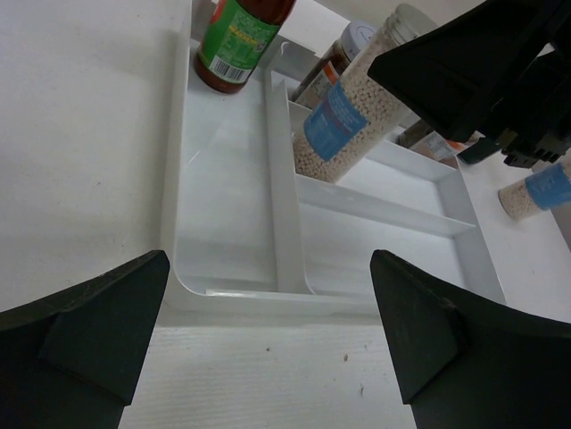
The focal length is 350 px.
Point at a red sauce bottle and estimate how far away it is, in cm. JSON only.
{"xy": [243, 27], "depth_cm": 26.8}
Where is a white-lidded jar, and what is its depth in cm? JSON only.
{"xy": [359, 112], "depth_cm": 24.5}
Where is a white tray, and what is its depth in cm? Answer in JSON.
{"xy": [264, 239], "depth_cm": 28.3}
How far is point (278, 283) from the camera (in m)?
0.27
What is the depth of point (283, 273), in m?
0.27
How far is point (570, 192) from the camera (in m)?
0.49
